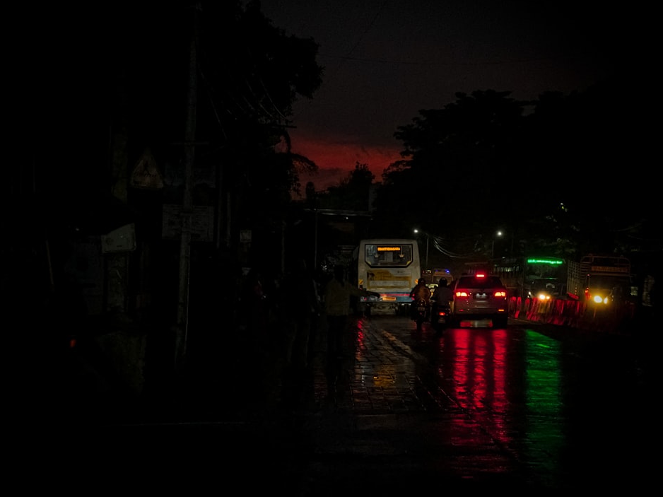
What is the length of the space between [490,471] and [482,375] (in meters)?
7.10

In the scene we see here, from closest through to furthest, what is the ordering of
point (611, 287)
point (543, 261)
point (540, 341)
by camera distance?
point (540, 341) < point (611, 287) < point (543, 261)

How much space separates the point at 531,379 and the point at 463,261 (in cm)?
5379

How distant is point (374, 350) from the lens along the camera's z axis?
727 inches

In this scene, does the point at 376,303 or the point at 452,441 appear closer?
the point at 452,441

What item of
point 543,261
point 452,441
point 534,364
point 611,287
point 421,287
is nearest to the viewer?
point 452,441

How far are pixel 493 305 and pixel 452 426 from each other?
17100 millimetres

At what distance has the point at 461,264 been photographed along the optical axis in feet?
220

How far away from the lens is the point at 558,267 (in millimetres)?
44567

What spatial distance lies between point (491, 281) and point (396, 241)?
43.7 ft

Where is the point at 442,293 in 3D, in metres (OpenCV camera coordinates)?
(3.52, 1.44, 23.91)

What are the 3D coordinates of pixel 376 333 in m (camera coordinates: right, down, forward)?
(1.46, 2.76, 24.51)

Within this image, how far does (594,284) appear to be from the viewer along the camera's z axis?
35.6 meters

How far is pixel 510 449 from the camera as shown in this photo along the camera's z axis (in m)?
7.77

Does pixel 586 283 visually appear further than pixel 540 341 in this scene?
Yes

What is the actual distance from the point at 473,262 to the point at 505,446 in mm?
54014

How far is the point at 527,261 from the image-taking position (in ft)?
142

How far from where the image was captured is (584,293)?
1413 inches

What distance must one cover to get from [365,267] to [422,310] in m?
12.6

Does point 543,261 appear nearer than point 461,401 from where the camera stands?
No

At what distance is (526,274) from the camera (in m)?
43.1

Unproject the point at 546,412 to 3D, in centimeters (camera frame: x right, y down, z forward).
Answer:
(285, 217, 993)

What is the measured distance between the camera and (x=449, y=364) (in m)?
15.4
